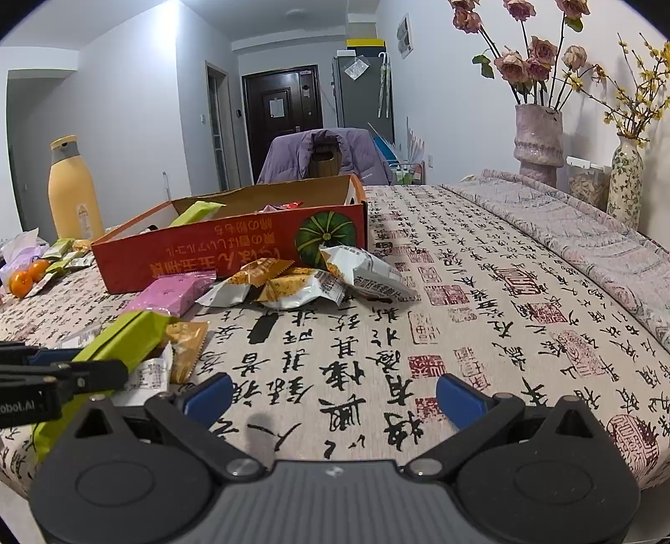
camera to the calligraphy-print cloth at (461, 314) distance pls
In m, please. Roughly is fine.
About 0.2m
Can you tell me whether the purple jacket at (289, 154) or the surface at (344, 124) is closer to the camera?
The purple jacket at (289, 154)
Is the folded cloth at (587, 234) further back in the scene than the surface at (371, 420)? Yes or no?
Yes
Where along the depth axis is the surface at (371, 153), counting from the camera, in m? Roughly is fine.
About 1.3m
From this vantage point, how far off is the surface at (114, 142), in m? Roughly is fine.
About 2.4m
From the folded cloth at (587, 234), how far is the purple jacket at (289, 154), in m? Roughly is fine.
About 1.2m
